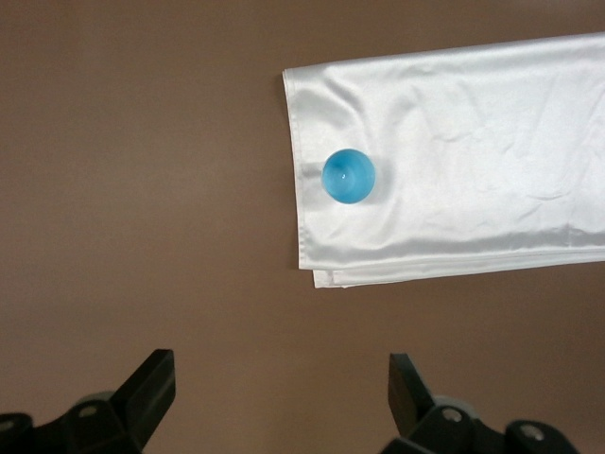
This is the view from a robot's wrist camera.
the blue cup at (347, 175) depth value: 49.9 centimeters.
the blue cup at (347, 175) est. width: 7.3 centimeters.
